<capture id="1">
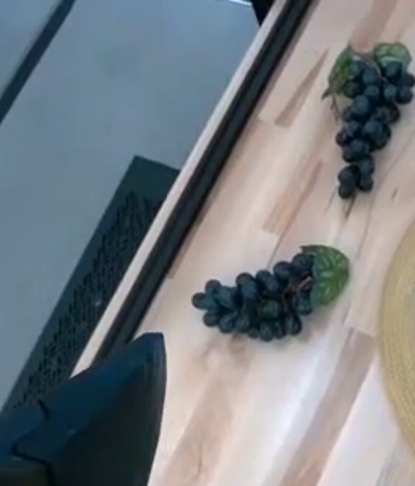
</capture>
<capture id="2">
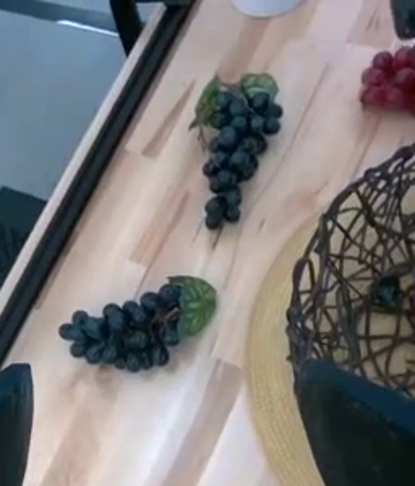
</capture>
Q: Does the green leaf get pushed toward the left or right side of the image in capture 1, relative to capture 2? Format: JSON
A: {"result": "right"}
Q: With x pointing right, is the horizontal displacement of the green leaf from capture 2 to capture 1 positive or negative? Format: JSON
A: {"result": "positive"}
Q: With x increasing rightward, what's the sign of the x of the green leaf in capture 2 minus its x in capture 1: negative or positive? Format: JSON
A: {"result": "negative"}
